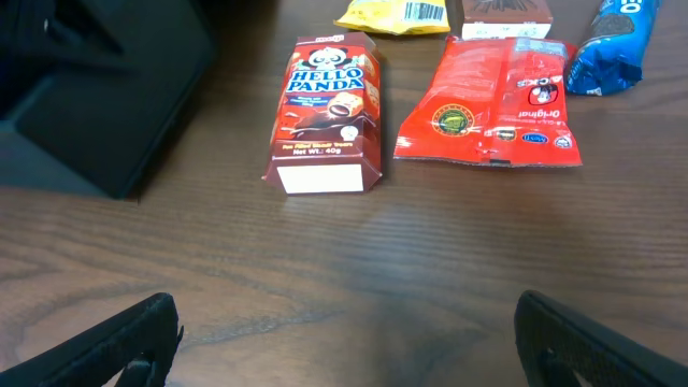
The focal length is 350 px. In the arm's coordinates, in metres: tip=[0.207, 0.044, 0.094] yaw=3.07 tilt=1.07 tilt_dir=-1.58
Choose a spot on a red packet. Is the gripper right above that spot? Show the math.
Red packet: pixel (486, 119)
Going straight down, the gripper lands at: (361, 382)
Offset right in the image ≈ 0.089 m
Offset up in the image ≈ 0.149 m
Image right, in the arm's axes = (cos(yaw), sin(yaw)) = (cos(3.07), sin(3.07)) = (-0.997, 0.072)
Image up, in the arm's axes = (-sin(yaw), cos(yaw)) = (-0.072, -0.997)
Move = offset right * image right + offset up * image up = 0.089 * (-0.997, 0.072) + 0.149 * (-0.072, -0.997) = (-0.099, -0.142) m
Goal = tip + move = (0.207, 0.044) + (-0.099, -0.142) = (0.108, -0.098) m
Length of the move = sqrt((-0.099)^2 + (-0.142)^2) = 0.173 m
Lined up (within 0.02 m)? 0.173 >= 0.02, so no
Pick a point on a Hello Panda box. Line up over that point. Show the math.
Hello Panda box: pixel (324, 161)
Going straight down, the gripper lands at: (361, 382)
Offset right in the image ≈ -0.017 m
Offset up in the image ≈ 0.113 m
Image right, in the arm's axes = (cos(yaw), sin(yaw)) = (cos(3.07), sin(3.07)) = (-0.997, 0.072)
Image up, in the arm's axes = (-sin(yaw), cos(yaw)) = (-0.072, -0.997)
Move = offset right * image right + offset up * image up = -0.017 * (-0.997, 0.072) + 0.113 * (-0.072, -0.997) = (0.009, -0.114) m
Goal = tip + move = (0.207, 0.044) + (0.009, -0.114) = (0.216, -0.070) m
Length of the move = sqrt(0.009^2 + (-0.114)^2) = 0.114 m
Lined up already (within 0.02 m)? 0.114 >= 0.02, so no
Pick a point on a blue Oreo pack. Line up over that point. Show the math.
Blue Oreo pack: pixel (605, 71)
Going straight down, the gripper lands at: (361, 382)
Offset right in the image ≈ 0.192 m
Offset up in the image ≈ 0.203 m
Image right, in the arm's axes = (cos(yaw), sin(yaw)) = (cos(3.07), sin(3.07)) = (-0.997, 0.072)
Image up, in the arm's axes = (-sin(yaw), cos(yaw)) = (-0.072, -0.997)
Move = offset right * image right + offset up * image up = 0.192 * (-0.997, 0.072) + 0.203 * (-0.072, -0.997) = (-0.206, -0.189) m
Goal = tip + move = (0.207, 0.044) + (-0.206, -0.189) = (0.001, -0.145) m
Length of the move = sqrt((-0.206)^2 + (-0.189)^2) = 0.280 m
Lined up already (within 0.02 m)? 0.280 >= 0.02, so no
